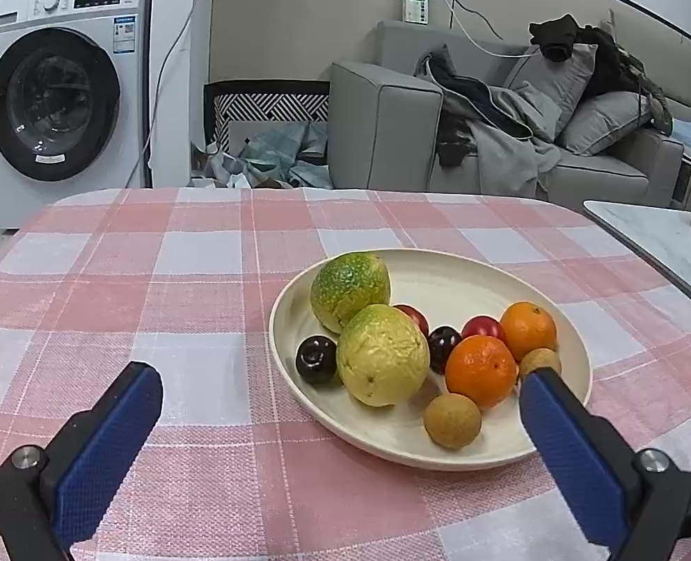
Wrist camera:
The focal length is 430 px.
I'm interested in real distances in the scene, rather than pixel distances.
distance from the spot at pixel x=136, y=497 to the spot at pixel x=499, y=326? Roughly is fine.
It's about 22cm.
The spot at pixel x=115, y=147: more than 73cm from the lens or not?
Yes
Depth-wise, which is further back, the spot at pixel x=630, y=240 or the spot at pixel x=136, y=497?
the spot at pixel x=630, y=240
How far apart are the spot at pixel x=120, y=261 and the spot at pixel x=183, y=393 in real space, point to point? Roughly is fine.
Approximately 16cm.
